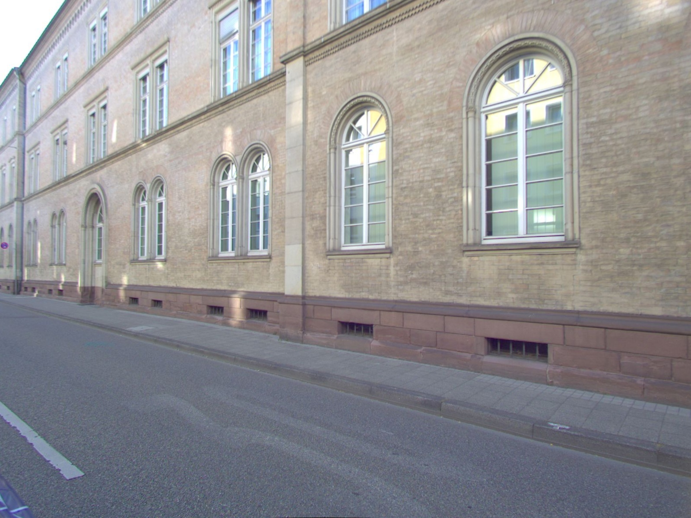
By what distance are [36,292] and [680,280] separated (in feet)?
93.3

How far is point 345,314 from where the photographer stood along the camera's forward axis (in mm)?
7958

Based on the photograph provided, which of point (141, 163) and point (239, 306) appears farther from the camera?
point (141, 163)

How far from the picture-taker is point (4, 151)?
29641 mm

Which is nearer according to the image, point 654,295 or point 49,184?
point 654,295

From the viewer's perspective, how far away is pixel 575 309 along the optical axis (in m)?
5.53

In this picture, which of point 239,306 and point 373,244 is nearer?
point 373,244

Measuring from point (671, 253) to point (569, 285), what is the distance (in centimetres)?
109

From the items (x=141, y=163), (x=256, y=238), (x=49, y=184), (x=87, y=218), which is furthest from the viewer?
(x=49, y=184)

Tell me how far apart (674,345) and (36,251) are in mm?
28904

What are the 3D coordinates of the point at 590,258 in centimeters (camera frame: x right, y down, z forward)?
(301, 0, 545)

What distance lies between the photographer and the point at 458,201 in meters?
6.63

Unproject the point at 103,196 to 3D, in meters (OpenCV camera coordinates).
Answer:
(-9.99, -2.52, 17.29)

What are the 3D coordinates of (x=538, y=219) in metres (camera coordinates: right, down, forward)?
(2.87, -0.58, 6.55)

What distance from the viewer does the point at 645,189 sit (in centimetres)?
512

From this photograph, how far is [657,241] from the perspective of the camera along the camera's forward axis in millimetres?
5047

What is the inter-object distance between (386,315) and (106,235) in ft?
46.6

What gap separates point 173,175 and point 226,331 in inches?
226

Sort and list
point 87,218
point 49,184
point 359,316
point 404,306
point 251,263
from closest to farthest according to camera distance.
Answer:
point 404,306 < point 359,316 < point 251,263 < point 87,218 < point 49,184

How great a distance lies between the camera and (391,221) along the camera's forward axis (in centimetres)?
743

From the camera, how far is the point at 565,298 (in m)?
5.63

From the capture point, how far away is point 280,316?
960 cm

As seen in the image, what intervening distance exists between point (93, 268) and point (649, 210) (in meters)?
20.5
